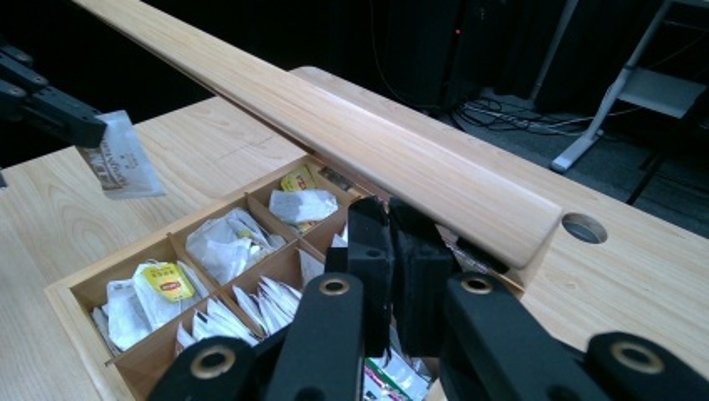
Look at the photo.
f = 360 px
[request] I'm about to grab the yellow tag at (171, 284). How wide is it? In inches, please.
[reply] 0.8 inches.
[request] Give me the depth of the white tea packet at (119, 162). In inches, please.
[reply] 10.4 inches.
